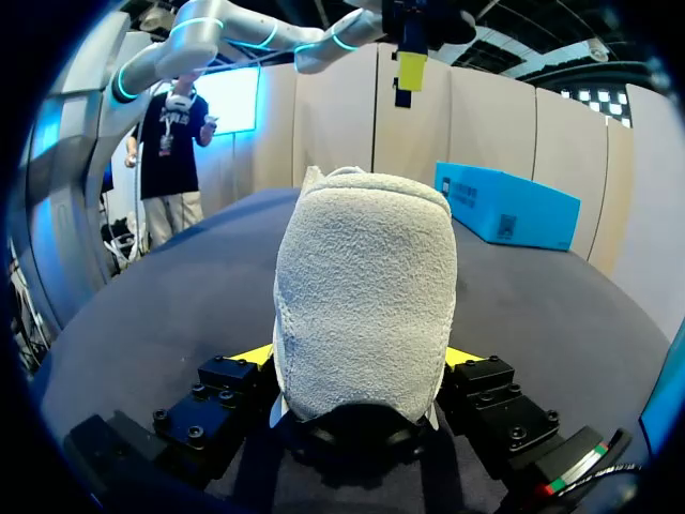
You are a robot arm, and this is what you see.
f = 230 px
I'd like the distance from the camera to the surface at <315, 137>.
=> 162.4 cm.
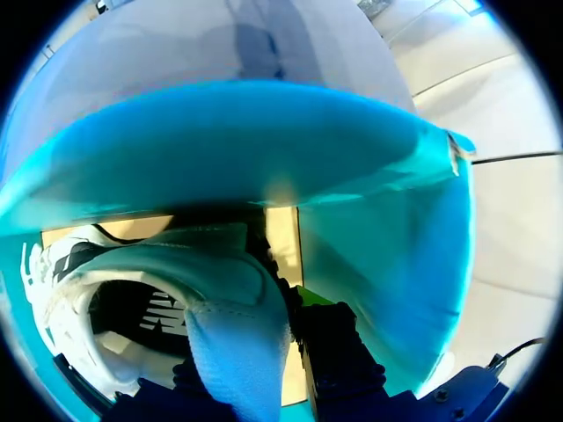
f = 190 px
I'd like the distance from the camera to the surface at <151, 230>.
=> 13.2 cm.
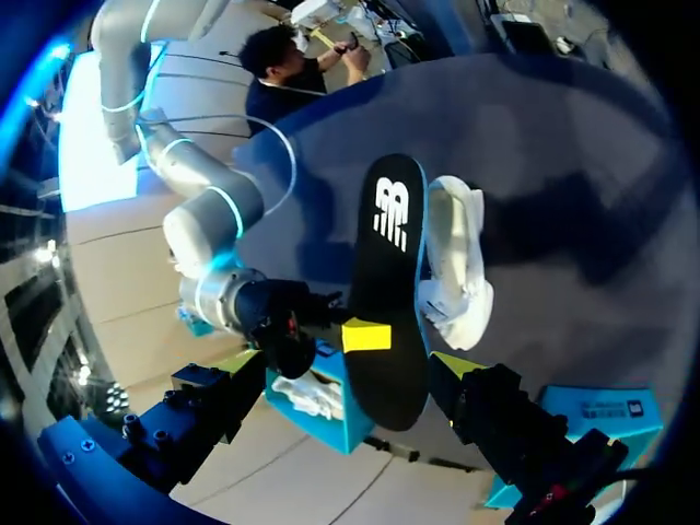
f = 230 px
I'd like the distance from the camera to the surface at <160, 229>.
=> 143.6 cm.
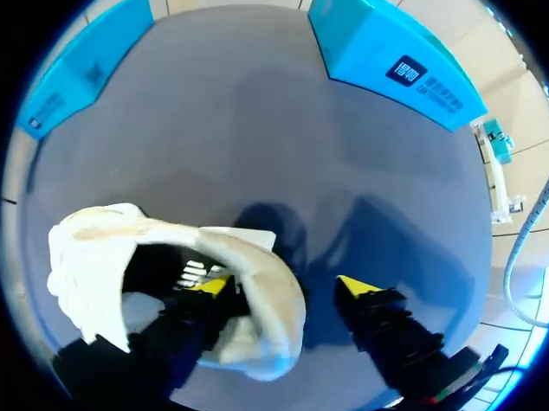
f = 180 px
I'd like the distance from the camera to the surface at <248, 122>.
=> 18.6 cm.
